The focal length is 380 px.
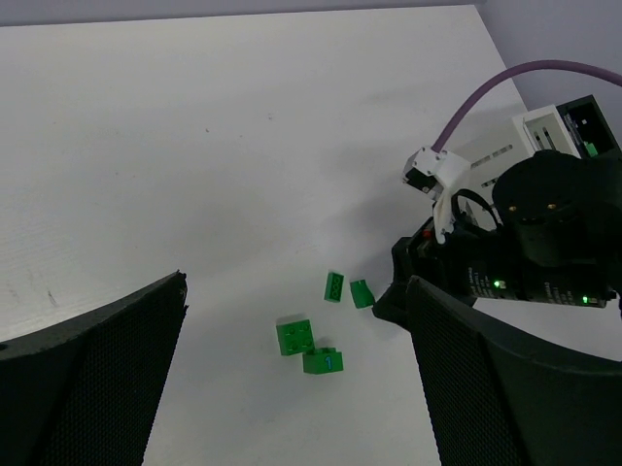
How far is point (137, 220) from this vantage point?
37.2cm

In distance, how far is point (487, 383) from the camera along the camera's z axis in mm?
80

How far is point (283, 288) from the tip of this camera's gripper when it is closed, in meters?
0.273

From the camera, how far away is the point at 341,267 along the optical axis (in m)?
0.456

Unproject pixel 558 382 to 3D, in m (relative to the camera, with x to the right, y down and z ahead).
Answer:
(0.038, 0.022, 0.057)

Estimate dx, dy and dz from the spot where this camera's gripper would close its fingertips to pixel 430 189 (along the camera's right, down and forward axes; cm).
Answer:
(10.6, -5.6, 16.8)

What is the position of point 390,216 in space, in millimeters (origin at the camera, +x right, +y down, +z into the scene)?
(107, -24, 506)

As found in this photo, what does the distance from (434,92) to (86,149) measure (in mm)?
507

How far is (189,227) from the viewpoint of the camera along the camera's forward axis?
0.391 m

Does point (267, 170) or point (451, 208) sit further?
point (267, 170)

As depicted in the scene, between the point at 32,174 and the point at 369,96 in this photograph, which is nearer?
the point at 32,174

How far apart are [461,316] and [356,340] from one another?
354mm

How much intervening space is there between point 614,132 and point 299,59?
0.560m

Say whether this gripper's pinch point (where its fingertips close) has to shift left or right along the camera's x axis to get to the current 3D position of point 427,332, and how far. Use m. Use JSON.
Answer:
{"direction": "right", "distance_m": 0.043}

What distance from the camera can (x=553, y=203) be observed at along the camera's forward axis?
0.224m

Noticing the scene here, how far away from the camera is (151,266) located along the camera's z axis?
0.367 m

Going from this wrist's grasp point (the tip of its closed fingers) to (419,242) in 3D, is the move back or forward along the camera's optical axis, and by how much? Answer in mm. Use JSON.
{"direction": "forward", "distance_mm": 178}

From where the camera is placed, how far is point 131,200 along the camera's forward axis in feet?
1.228

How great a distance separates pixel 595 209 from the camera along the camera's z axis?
21.3cm

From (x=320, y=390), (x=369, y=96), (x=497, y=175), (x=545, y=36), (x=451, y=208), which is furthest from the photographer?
(x=545, y=36)

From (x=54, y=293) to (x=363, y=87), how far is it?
0.455 metres

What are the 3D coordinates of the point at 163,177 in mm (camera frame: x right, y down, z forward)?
(-151, -60, 393)

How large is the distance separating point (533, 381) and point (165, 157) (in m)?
0.400

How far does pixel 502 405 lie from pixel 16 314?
0.372 metres

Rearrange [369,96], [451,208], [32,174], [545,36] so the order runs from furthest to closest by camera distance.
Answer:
[545,36], [369,96], [32,174], [451,208]

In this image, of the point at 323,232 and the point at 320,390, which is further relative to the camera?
the point at 323,232

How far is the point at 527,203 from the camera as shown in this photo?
0.770 ft
